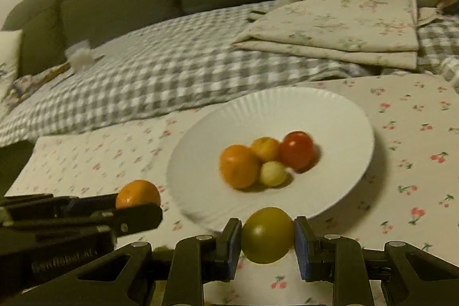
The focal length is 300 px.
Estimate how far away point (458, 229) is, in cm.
20.1
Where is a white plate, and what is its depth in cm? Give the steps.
Location: (338, 126)
Edge pixels: (167, 172), (374, 140)
Apparent size = √((374 - 167)² + (172 - 140)²) = 209 px
Physical size ≈ 20.8 cm
Distance from the camera = focal length × physical size / apparent size = 300 × 20.8 / 209 = 29.9 cm
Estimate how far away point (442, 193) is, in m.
0.230
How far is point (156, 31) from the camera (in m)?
0.790
